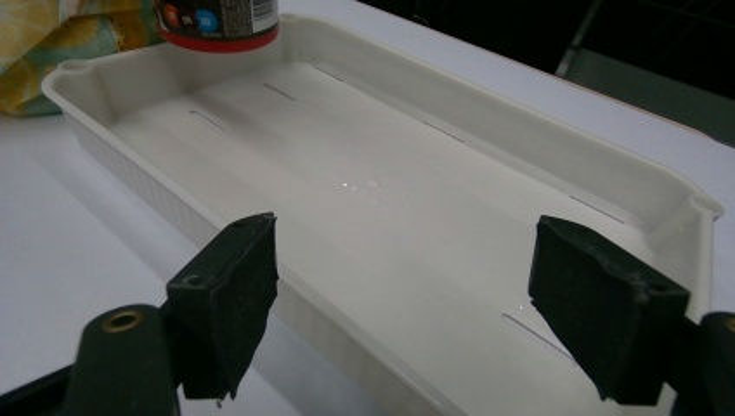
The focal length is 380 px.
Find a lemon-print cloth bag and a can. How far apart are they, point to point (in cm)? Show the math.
Lemon-print cloth bag: at (54, 30), depth ≈ 21.4 cm
Can: at (203, 25), depth ≈ 19.5 cm
Gap in the image plane ≈ 9.4 cm
Depth gap = 21.4 − 19.5 = 1.9 cm
Straight-line distance = √(gap in the image plane² + depth gap²) = √(9.4² + 1.9²) = 9.6 cm
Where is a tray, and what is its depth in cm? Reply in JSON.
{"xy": [406, 170], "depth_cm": 24.3}
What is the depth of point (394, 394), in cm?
12.4
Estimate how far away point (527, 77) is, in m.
0.408
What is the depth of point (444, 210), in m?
0.221
